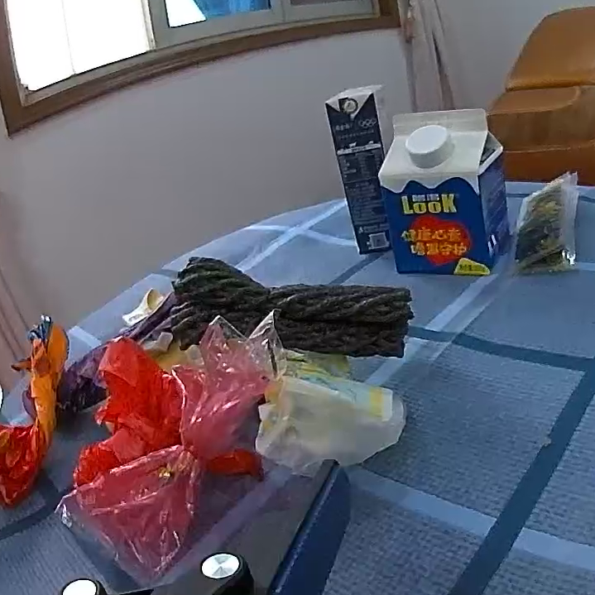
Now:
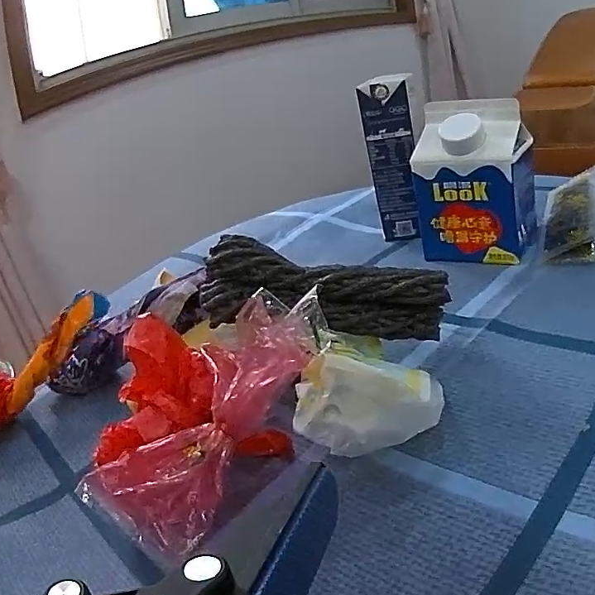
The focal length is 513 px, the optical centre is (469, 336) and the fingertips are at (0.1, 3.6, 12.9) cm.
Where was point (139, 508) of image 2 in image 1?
[115, 528]
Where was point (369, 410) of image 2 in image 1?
[326, 432]
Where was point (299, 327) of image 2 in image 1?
[257, 352]
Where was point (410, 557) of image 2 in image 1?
[371, 573]
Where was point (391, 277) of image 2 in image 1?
[353, 296]
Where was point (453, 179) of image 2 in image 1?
[421, 192]
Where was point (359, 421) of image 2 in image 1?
[317, 442]
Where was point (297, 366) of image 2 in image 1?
[257, 390]
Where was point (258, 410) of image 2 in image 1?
[223, 431]
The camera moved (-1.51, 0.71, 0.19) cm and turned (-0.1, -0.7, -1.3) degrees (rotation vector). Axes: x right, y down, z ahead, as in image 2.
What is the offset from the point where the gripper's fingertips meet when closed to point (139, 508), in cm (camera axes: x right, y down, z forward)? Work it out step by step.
Match in image 1: (115, 528)
Lens distortion: too large to triangulate
Estimated depth ≈ 15.7 cm
Right of the camera ≈ -12.5 cm
Down from the camera ≈ 6.5 cm
Offset = (right, down, depth) - fingertips = (-12.5, 6.5, 15.7) - (0.1, 3.6, 12.9) = (-12.6, 2.9, 2.8) cm
Between the fingers? no
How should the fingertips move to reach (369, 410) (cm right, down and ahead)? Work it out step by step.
Match in image 1: (326, 432)
Lens distortion: too large to triangulate
Estimated depth ≈ 18.6 cm
Right of the camera = (x - centre x) * depth / focal length = (369 - 469) * 18.6 / 513 = -3.6 cm
Down from the camera = (y - centre y) * depth / focal length = (410 - 336) * 18.6 / 513 = 2.7 cm
Offset = (right, down, depth) - fingertips = (-3.6, 2.7, 18.6) - (0.1, 3.6, 12.9) = (-3.7, -0.9, 5.7) cm
Between the fingers? no
